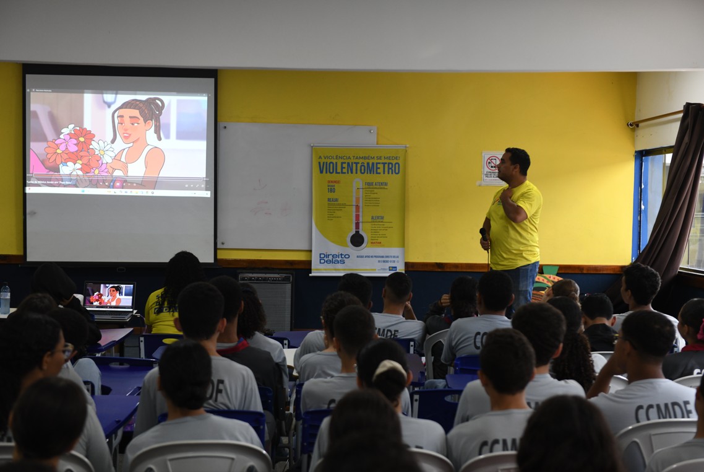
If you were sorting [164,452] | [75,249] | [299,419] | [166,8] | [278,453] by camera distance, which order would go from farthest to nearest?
[75,249]
[166,8]
[278,453]
[299,419]
[164,452]

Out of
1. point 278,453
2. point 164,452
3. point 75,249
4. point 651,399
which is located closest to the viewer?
point 164,452

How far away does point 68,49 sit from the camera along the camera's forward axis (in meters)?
5.13

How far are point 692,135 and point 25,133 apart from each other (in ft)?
19.3

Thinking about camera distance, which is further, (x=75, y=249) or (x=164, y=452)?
(x=75, y=249)

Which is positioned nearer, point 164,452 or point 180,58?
point 164,452

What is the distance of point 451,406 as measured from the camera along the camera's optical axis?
2.68 m

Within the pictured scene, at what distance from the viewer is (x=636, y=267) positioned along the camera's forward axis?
380 centimetres

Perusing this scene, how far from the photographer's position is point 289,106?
6.41 m

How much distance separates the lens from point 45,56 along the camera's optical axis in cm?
510

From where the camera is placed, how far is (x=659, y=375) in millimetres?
2328

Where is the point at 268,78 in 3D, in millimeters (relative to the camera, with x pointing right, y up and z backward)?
(-797, 1503, -6383)

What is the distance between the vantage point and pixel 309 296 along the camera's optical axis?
256 inches

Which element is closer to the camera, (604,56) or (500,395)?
(500,395)

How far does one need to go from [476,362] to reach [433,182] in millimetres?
3627

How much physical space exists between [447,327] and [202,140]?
3.54 meters

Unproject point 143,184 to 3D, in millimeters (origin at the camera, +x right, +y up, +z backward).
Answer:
(-1964, 486, -6266)

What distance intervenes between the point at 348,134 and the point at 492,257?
233 cm

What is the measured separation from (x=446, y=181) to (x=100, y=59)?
3285mm

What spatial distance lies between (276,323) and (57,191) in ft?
7.81

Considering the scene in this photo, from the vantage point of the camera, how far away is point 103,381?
125 inches

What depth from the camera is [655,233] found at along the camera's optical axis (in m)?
5.93

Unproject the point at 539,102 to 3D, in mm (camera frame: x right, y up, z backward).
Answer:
(1825, 1300, -6496)
